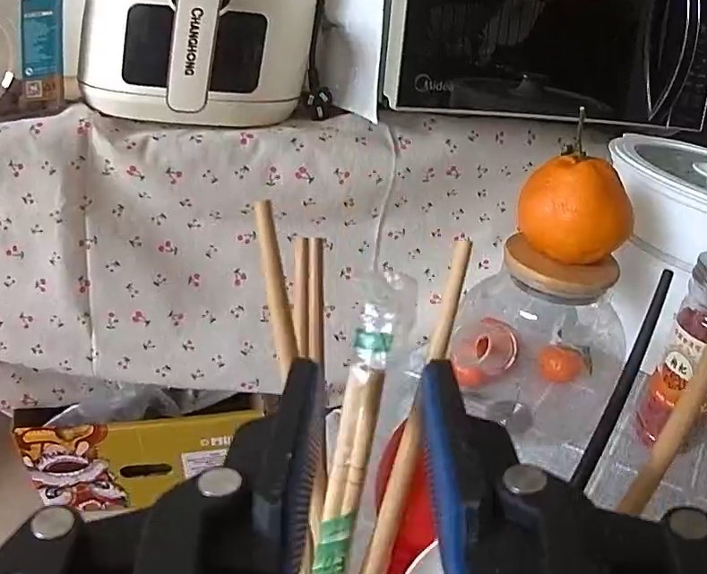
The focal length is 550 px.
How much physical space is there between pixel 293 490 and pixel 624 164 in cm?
42.8

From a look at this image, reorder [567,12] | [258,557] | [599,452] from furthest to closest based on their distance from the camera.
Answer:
[567,12]
[599,452]
[258,557]

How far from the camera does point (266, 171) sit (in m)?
0.50

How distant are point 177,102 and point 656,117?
530mm

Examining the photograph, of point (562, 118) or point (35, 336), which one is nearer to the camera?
point (35, 336)

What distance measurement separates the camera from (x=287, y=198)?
515mm

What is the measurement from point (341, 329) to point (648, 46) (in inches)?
18.88

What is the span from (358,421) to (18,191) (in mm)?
442

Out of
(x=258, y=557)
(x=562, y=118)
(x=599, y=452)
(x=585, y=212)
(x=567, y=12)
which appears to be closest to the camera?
(x=258, y=557)

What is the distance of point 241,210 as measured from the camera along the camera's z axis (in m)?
0.51

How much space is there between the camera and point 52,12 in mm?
407

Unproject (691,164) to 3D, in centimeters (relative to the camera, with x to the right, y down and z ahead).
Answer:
(31.4, -10.9, 43.5)

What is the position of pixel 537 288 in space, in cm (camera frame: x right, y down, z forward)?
(11.8, 0.2, 34.1)

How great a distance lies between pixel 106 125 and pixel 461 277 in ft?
1.38

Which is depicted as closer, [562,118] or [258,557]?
[258,557]

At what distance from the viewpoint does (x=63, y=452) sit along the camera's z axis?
493 millimetres

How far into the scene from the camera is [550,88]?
51.8cm

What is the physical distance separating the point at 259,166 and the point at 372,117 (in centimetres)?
11.4

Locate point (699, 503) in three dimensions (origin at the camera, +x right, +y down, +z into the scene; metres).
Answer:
(0.241, 0.159, 0.312)

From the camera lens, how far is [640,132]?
0.59 meters

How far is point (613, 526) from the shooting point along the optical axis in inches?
2.73

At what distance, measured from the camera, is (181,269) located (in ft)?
1.70

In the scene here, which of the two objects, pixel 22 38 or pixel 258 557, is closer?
pixel 258 557
